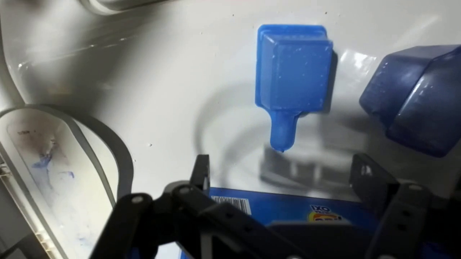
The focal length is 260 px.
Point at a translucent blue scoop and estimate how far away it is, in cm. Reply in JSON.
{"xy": [295, 46], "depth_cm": 20.0}
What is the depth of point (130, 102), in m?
0.257
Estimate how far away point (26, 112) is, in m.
0.236
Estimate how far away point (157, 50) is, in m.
0.241
